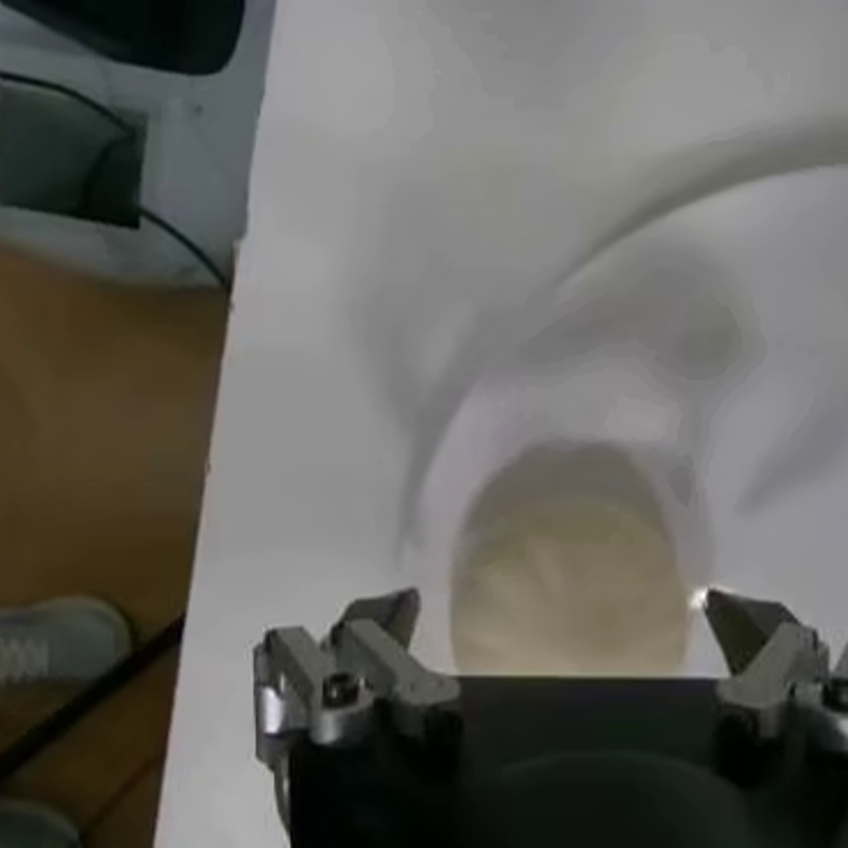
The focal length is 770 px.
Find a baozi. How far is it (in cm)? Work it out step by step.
Pixel: (568, 556)
Opposite edges: (457, 558), (676, 558)
Apparent size = 676 − 457 = 219 px
True size ≈ 7.2 cm
Depth = focal length × true size / apparent size = 770 × 7.2 / 219 = 25.3 cm
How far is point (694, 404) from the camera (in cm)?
26.0
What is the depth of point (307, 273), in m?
0.276
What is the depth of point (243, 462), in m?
0.279
